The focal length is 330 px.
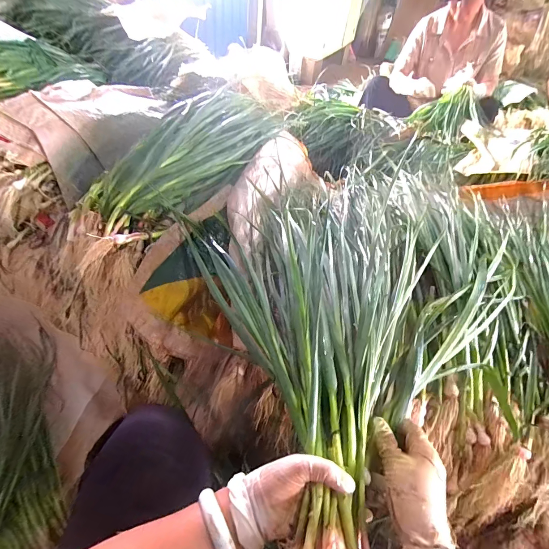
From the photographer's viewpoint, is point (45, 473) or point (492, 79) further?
point (492, 79)

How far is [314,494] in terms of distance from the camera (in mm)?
315

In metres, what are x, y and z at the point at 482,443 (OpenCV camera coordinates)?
(0.288, 0.235, 0.456)

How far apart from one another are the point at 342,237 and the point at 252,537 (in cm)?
44.6

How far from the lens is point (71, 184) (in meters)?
0.833

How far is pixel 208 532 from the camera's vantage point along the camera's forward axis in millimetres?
306

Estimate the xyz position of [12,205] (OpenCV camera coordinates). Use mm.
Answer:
(-587, -155, 736)

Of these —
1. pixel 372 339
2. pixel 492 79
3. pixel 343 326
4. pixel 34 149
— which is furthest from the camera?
pixel 492 79

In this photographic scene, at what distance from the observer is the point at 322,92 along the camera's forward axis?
143.0 cm

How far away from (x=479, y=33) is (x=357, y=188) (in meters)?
1.594

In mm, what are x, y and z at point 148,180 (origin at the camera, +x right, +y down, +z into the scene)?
(-253, -188, 660)

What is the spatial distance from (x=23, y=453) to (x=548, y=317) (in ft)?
3.573

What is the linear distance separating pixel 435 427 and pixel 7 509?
822 millimetres

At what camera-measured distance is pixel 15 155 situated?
2.587ft

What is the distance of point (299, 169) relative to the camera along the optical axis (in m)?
0.904

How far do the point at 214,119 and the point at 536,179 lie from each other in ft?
2.800

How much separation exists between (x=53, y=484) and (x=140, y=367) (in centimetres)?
37.1

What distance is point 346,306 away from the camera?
0.473 m

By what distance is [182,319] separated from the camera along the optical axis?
604 mm

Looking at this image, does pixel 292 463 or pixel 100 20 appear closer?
pixel 292 463

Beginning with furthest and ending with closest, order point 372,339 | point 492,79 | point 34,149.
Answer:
point 492,79, point 34,149, point 372,339

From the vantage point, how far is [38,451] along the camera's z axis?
73.7cm

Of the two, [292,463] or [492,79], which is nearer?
[292,463]
